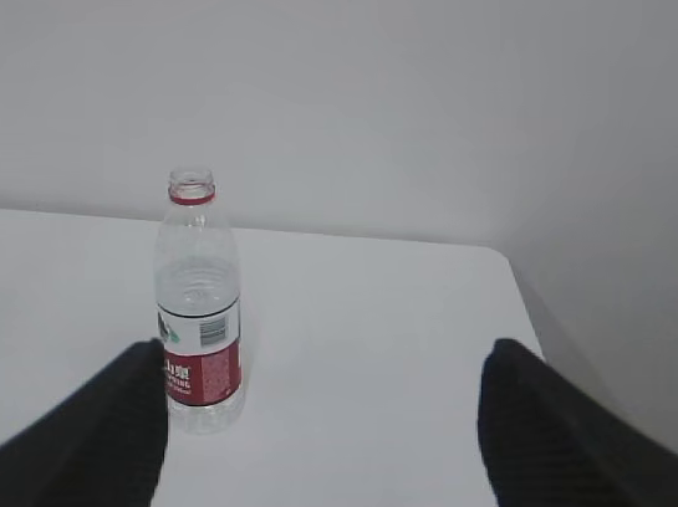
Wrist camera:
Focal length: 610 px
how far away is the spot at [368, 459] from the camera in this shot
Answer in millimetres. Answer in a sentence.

From the viewpoint of this photo, the spot at [368, 459] is 490 mm away.

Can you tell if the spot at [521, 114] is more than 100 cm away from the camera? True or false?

false

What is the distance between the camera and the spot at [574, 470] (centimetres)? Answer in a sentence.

The z-distance from the camera to the spot at [574, 470] is 8.3 cm.

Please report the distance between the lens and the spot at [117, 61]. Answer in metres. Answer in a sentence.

The distance from the camera to the spot at [117, 61] is 0.676 m.

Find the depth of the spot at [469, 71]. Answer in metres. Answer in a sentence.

The spot at [469, 71] has a depth from the camera of 0.658 m.

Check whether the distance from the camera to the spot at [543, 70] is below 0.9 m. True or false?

true

